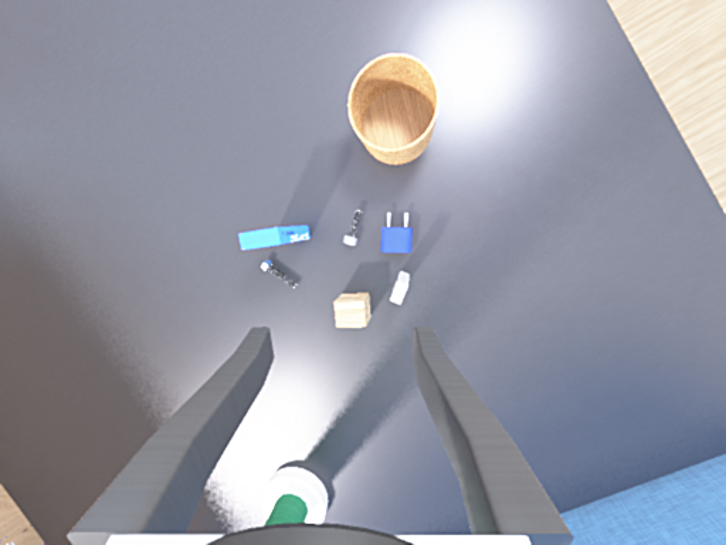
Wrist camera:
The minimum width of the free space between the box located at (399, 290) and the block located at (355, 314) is 0.031 m.
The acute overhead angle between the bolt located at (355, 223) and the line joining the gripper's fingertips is 73°.
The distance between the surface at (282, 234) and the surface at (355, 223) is 0.090 m.
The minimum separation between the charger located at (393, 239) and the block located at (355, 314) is 0.053 m.
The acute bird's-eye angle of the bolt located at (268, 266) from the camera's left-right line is 34°.
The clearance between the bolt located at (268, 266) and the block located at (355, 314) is 0.055 m.
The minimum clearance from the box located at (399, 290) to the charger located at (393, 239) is 0.022 m.
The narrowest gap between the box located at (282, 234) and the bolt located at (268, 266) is 0.024 m.
